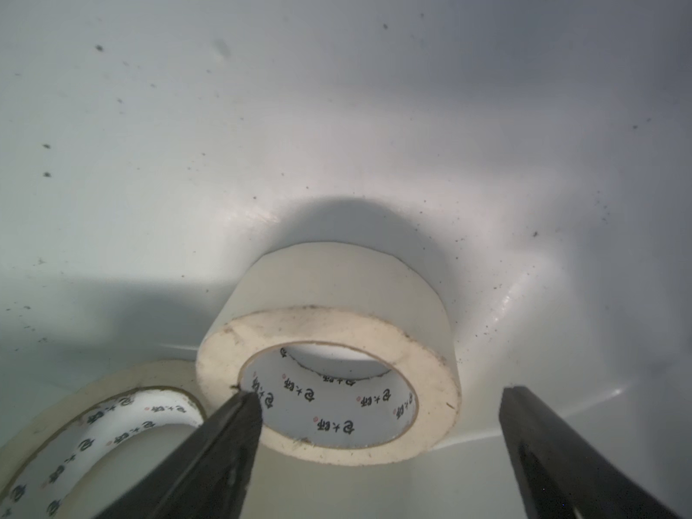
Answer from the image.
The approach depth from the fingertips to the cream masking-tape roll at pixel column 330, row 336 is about 1.8 centimetres.
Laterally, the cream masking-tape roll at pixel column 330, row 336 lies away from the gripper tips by 1.6 centimetres left.
